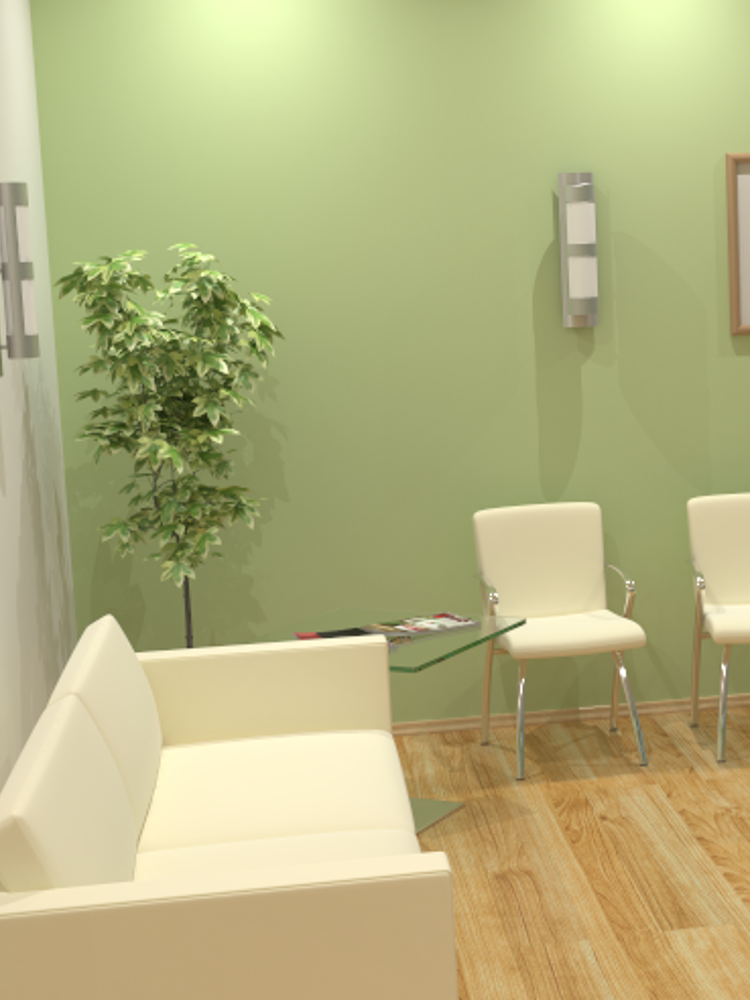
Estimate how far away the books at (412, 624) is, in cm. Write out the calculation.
Edges: (360, 627), (478, 621)
True span ≈ 38.7 cm
Span in pixels = sqrt((478 - 360)^2 + (627 - 621)^2) = 118 px
Focal length ≈ 1800 px
Distance = focal length * true span / span in pixels = 1800 * 38.7 / 118 = 590.3 cm
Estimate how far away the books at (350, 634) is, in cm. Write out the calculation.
Edges: (294, 632), (394, 639)
True span ≈ 31.9 cm
Span in pixels = sqrt((394 - 294)^2 + (639 - 632)^2) = 100 px
Distance = focal length * true span / span in pixels = 1800 * 31.9 / 100 = 574.2 cm
